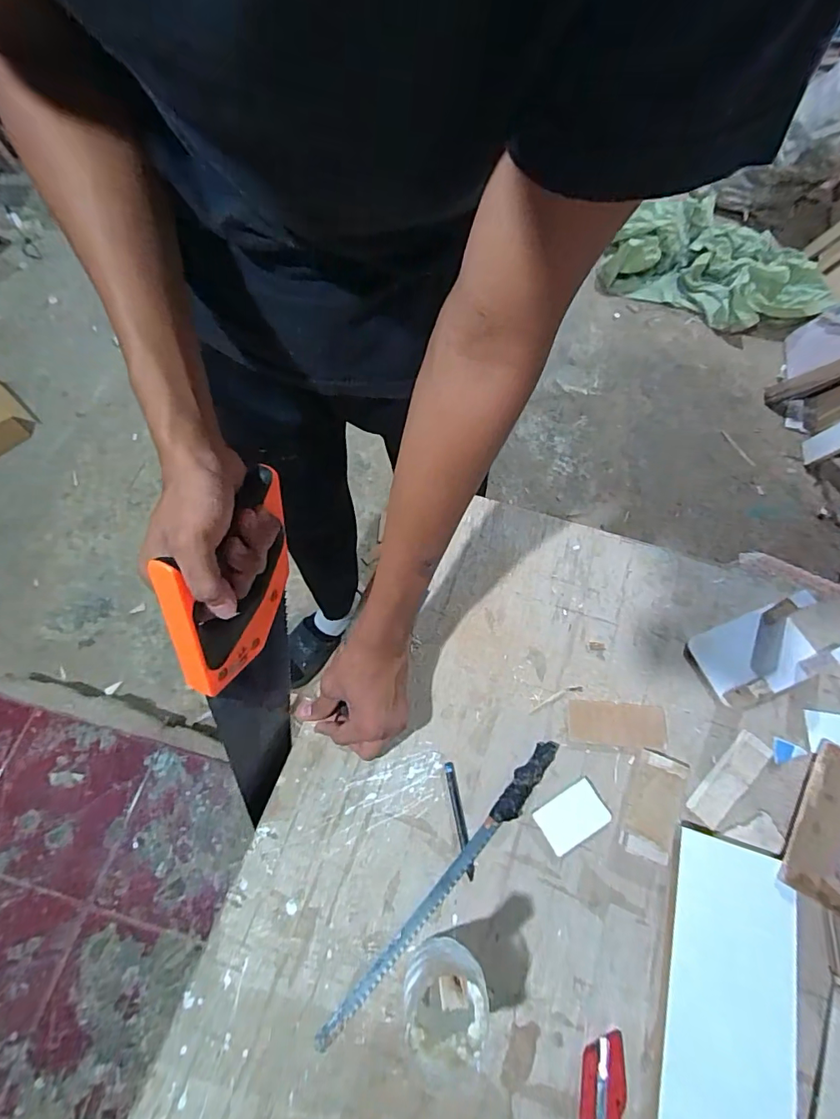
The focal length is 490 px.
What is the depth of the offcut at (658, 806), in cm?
46.9
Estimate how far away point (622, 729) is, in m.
0.506
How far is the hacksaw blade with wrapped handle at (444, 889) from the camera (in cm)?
44.5
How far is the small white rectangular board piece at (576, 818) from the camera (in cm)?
47.2
